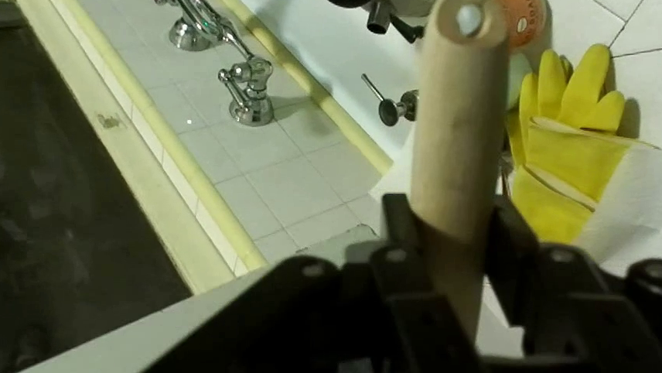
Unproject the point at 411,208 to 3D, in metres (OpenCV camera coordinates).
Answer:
(0.022, 0.006, 0.154)

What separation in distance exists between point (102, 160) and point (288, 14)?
54.6 cm

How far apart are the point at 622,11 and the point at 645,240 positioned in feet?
0.761

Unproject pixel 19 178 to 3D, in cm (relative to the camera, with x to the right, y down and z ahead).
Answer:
(-68.5, -1.8, 126.1)

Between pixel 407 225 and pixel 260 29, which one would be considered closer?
pixel 407 225

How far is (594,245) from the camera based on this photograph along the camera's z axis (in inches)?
23.45

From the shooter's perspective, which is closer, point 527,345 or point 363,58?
point 527,345

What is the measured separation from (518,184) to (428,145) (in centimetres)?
53.5

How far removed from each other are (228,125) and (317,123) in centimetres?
14.9

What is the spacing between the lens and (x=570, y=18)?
1.914ft

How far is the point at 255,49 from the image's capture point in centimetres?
101.6

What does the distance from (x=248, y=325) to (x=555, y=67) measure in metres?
0.560

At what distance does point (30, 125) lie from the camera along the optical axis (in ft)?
4.289

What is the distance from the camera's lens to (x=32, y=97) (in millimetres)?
1288

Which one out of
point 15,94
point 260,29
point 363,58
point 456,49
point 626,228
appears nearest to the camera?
point 456,49

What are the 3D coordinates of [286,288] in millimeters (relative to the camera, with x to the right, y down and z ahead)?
(-9, 20, 114)

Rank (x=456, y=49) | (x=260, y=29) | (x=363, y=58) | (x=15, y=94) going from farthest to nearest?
(x=15, y=94)
(x=260, y=29)
(x=363, y=58)
(x=456, y=49)

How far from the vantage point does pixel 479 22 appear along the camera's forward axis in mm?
131

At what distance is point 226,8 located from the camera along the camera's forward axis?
1.061 m

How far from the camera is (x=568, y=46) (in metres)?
0.594

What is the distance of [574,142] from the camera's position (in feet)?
1.892

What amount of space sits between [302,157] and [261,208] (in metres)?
0.125

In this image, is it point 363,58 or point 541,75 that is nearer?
point 541,75
